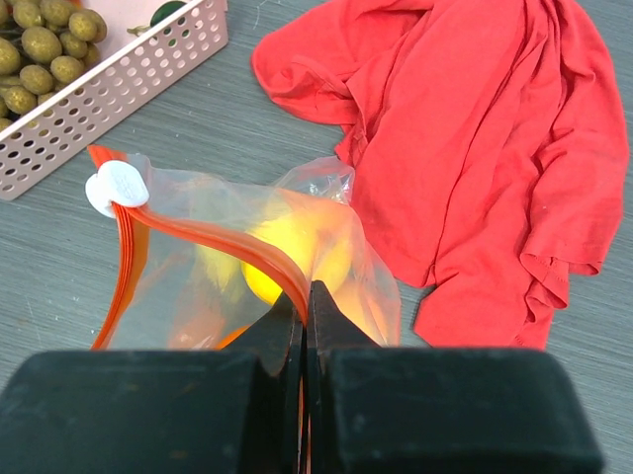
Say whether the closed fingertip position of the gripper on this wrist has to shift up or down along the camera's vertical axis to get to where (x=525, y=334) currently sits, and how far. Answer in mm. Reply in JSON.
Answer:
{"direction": "down", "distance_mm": 68}

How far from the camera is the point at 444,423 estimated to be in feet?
0.101

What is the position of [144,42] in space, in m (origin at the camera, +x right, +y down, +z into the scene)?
(-0.136, -0.162, 0.314)

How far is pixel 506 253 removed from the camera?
352 mm

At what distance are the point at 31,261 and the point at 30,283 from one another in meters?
0.021

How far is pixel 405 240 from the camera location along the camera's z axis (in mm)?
370

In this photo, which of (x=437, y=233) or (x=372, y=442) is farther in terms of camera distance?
(x=437, y=233)

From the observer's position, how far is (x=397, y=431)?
3.0 centimetres

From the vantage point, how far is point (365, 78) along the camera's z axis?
37.6 centimetres

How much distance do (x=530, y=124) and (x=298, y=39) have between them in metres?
0.248

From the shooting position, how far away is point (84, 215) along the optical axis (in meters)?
0.364

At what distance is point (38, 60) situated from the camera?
32.0cm

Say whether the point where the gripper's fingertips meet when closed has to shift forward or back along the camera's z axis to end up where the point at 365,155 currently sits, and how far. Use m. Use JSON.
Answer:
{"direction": "forward", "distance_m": 0.202}

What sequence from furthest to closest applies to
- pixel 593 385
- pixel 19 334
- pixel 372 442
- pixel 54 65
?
pixel 593 385 > pixel 19 334 > pixel 54 65 > pixel 372 442

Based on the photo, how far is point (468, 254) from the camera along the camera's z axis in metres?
0.357

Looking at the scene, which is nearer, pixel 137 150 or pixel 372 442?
pixel 372 442

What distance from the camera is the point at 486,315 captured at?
0.351 m

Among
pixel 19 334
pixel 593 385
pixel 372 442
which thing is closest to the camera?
pixel 372 442

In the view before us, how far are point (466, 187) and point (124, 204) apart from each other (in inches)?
13.11

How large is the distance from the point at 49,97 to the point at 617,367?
569 millimetres

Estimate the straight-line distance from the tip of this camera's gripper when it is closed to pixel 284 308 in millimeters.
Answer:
38

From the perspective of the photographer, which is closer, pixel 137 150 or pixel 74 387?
pixel 74 387

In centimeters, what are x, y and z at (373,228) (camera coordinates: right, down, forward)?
(5.9, -1.2, 37.0)

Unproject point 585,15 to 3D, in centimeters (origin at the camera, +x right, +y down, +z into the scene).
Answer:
(26.4, -21.9, 37.2)

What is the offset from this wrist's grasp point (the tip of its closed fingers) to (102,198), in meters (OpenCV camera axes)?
(-0.057, -0.030, -0.039)

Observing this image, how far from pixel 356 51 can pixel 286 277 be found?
0.358 m

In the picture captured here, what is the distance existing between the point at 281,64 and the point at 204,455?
0.416m
